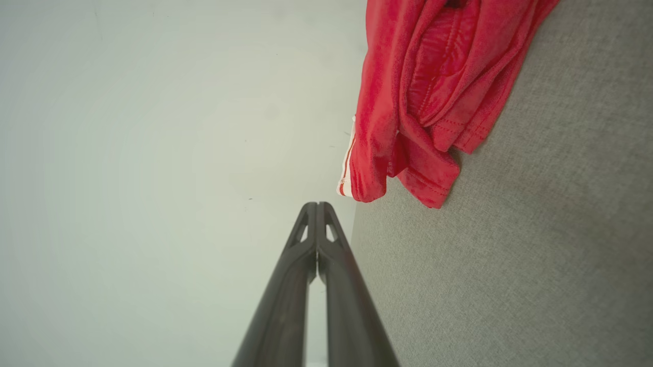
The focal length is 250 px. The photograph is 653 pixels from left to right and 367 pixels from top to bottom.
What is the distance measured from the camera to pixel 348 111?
56.2 centimetres

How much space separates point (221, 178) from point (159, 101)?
0.206m

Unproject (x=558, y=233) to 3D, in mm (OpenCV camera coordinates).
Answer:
(109, 23, 114)

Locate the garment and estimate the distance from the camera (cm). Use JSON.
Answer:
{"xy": [428, 102], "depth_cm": 14.9}

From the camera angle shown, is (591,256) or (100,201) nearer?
(591,256)

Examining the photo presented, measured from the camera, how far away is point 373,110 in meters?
0.168

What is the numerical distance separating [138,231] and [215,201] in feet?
0.742

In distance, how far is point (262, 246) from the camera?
65.0 cm

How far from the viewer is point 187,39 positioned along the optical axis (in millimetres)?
474

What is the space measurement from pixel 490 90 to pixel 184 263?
2.510 ft

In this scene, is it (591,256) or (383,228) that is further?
(383,228)

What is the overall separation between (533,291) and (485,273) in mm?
31

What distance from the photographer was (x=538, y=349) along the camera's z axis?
123mm

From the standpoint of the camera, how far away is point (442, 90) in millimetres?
140

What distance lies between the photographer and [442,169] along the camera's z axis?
180mm

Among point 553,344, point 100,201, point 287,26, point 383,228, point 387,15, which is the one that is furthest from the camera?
point 100,201

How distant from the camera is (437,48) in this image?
5.14 inches

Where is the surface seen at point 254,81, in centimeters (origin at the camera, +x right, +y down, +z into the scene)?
(-14.8, -21.1, 52.0)
